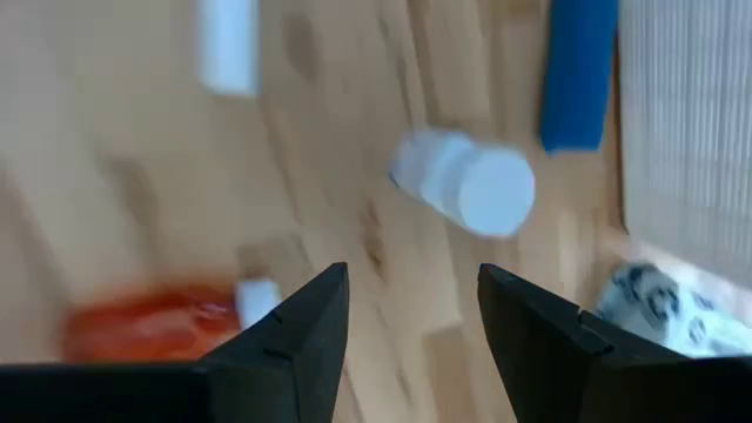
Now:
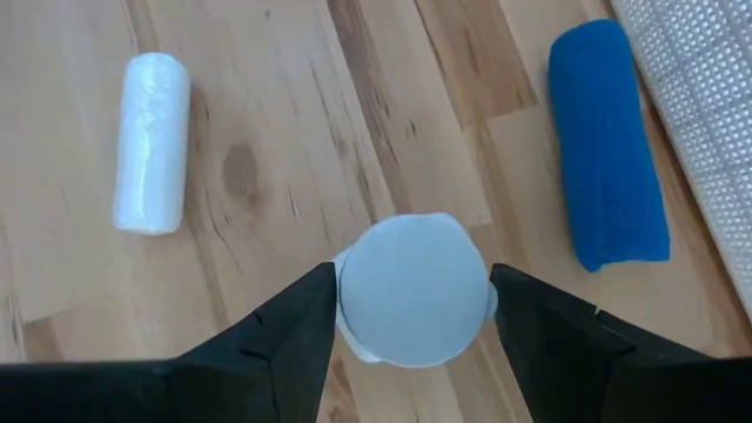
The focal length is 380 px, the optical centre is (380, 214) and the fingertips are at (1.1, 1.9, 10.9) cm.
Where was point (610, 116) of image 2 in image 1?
[593, 38]
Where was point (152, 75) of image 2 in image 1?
out of view
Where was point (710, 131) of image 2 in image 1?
[647, 62]
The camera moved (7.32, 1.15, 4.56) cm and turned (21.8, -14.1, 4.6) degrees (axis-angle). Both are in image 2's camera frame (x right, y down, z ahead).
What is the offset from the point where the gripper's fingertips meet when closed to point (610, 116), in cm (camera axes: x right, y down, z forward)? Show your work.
In image 1: (593, 38)
Lens distortion: small
Without the rotation = (593, 38) rotated by (-21.8, 14.1, -4.6) degrees = (692, 158)
Parallax in x = 692 − 610 = 82 px
Pixels from centre = 692 − 380 = 312 px
Depth = (focal length × move right − pixels from centre × move ahead) / parallax = (380 × 7.32 − 312 × 4.56) / 82 = (2781.6 − 1422.72) / 82 = 1358.88 / 82 = 16.6 cm
Right of the camera ≈ 10.2 cm
Down from the camera ≈ -4.3 cm
From the fingertips = (right, down, depth) − fingertips = (10.2, -4.3, 16.6) − (1.1, 1.9, 10.9) = (9.1, -6.2, 5.7) cm
Would the fingertips close on that exact spot? no
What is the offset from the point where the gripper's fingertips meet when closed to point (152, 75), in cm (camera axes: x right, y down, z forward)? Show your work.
In image 1: out of view, so can't triangulate
Estimated depth ≈ 16.3 cm
Right of the camera = (x − centre x) × depth / focal length = (152 − 380) × 16.3 / 380 = -9.8 cm
Down from the camera = (y − centre y) × depth / focal length = (75 − 214) × 16.3 / 380 = -6.0 cm
From the fingertips = (right, down, depth) − fingertips = (-9.8, -6.0, 16.3) − (1.1, 1.9, 10.9) = (-10.9, -7.9, 5.4) cm
Would the fingertips close on that exact spot? no
